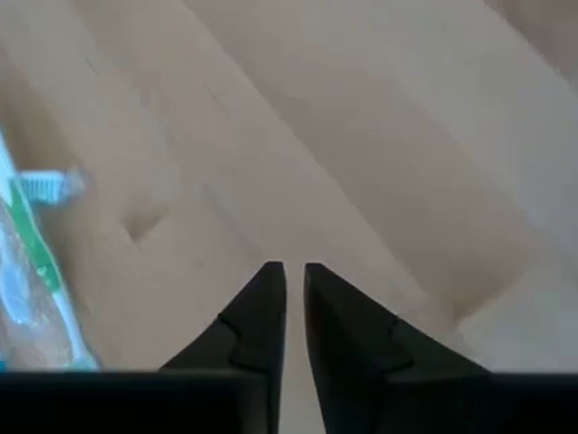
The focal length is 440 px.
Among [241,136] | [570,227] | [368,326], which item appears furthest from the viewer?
[241,136]

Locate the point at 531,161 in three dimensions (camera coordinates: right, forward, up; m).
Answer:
(0.094, 0.177, 0.022)

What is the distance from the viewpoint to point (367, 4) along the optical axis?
0.626 feet

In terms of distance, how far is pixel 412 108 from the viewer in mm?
186

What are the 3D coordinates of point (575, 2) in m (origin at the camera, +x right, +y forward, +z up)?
(0.110, 0.174, 0.083)

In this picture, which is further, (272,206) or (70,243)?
(70,243)

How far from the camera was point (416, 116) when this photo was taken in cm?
18.6

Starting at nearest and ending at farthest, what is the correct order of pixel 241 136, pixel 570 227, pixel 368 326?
1. pixel 368 326
2. pixel 570 227
3. pixel 241 136

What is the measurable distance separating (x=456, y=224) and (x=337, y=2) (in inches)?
4.29

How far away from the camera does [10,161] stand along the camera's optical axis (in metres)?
0.210

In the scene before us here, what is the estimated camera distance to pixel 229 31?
0.670ft

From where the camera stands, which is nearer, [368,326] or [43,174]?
[368,326]

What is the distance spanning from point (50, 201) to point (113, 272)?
1.94 inches

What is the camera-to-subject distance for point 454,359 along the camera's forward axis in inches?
2.59

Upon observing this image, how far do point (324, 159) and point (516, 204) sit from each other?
78 mm

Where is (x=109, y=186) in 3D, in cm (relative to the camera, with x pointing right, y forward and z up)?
(-9.1, 21.6, 1.5)

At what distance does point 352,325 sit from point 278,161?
13.2cm

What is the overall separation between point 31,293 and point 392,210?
181 millimetres

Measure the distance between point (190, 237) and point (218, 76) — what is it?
0.256 ft

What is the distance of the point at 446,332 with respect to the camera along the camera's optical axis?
0.182m

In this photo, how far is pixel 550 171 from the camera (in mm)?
175

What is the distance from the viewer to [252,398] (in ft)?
0.118

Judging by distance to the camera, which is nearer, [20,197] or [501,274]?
[501,274]
